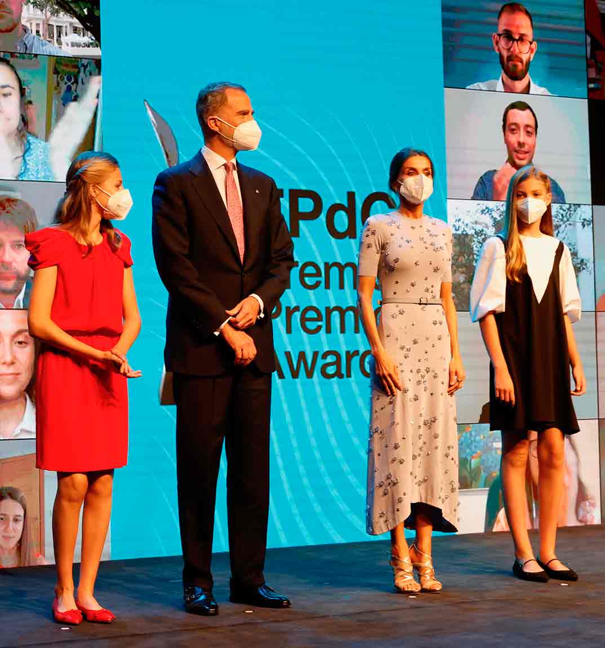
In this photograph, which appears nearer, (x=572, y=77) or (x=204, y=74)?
(x=204, y=74)

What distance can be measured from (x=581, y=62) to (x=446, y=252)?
2.50 metres

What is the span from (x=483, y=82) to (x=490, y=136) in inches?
10.7

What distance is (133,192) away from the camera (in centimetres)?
456

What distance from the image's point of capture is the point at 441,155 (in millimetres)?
5219

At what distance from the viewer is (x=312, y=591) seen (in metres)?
3.56

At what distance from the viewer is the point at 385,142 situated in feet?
16.8

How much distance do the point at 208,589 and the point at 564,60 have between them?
366cm

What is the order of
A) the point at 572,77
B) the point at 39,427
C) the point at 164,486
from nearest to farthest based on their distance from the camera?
the point at 39,427 < the point at 164,486 < the point at 572,77

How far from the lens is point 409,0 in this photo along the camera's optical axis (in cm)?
518

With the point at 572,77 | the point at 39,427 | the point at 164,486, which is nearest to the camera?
the point at 39,427

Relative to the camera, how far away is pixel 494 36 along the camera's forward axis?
5.39 m

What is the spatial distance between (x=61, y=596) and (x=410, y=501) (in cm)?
115

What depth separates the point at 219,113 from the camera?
3262mm

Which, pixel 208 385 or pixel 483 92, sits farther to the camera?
pixel 483 92

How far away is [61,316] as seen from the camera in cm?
310

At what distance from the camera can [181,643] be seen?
275 centimetres

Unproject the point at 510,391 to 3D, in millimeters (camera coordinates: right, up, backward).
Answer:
(731, -236, -3705)

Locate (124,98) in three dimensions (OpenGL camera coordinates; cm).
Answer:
(-77, 98, -457)

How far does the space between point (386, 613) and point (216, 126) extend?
1.57 m

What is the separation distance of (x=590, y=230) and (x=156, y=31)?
248 cm

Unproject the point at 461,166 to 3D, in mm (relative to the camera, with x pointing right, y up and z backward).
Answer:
(798, 791, -5273)

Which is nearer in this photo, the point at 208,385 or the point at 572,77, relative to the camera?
the point at 208,385
